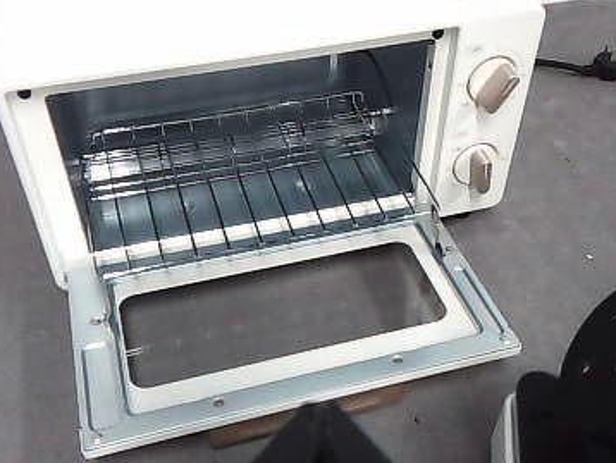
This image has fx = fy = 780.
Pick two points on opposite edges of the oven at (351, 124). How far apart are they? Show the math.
Physical size ≈ 35.3 cm
Edge pixels: (30, 203), (528, 81)
Apparent size = √((528 - 30)² + (203 - 81)²) = 513 px
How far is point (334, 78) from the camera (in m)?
0.73
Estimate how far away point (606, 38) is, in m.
0.90
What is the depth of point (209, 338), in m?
0.59
